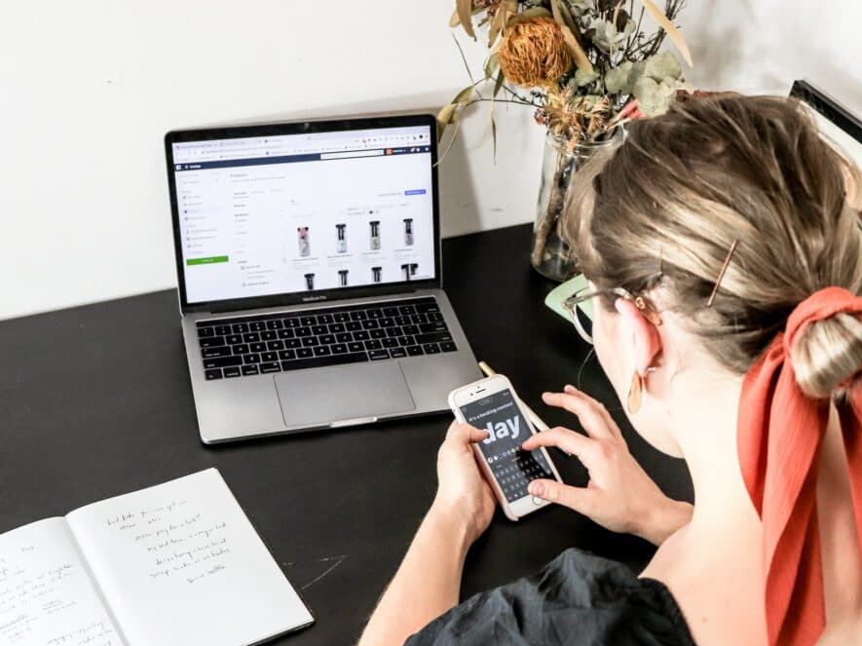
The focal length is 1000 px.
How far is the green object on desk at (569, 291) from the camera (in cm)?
139.8
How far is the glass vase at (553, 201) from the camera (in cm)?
140.2
